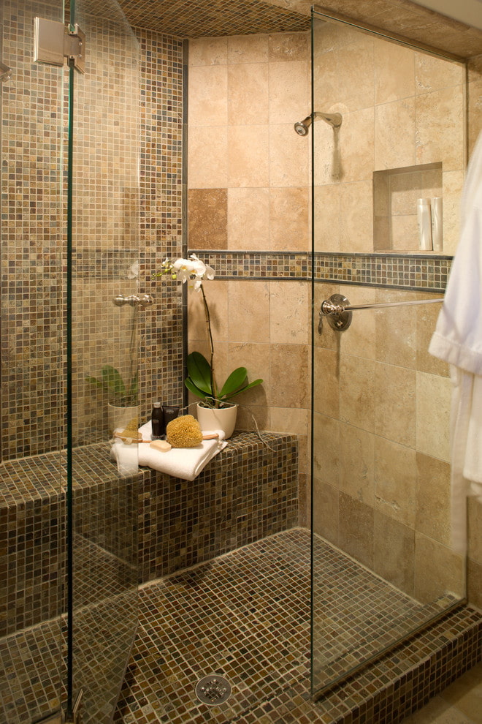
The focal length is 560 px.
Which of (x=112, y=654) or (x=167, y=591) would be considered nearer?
(x=112, y=654)

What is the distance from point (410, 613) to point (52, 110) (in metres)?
1.71

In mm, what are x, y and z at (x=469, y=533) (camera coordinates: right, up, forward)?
(745, -557, 1810)

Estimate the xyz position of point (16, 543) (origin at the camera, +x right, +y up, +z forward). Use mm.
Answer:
(-468, -377, 1160)

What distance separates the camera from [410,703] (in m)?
1.64

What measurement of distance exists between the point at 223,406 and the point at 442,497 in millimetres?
1163

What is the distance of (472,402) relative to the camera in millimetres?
1445

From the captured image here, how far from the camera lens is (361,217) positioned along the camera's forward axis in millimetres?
1499

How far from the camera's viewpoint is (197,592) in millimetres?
2178

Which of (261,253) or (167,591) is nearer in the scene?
(167,591)

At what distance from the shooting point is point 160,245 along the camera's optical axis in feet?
8.39

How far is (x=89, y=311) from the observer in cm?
133

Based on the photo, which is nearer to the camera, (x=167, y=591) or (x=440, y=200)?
(x=440, y=200)

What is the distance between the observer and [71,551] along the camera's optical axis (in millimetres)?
1160

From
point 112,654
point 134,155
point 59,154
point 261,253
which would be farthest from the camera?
point 261,253

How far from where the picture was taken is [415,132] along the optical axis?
62.1 inches

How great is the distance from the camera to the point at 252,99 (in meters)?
2.54

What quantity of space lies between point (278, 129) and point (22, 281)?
5.79 feet

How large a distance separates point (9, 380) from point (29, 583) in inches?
16.9

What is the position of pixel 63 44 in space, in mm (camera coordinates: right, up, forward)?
(-347, 620, 1087)

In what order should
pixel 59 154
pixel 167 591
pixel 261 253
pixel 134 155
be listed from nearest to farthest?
pixel 59 154, pixel 134 155, pixel 167 591, pixel 261 253

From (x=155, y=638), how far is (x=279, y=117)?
2203 mm

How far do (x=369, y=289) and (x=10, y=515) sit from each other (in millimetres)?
1064
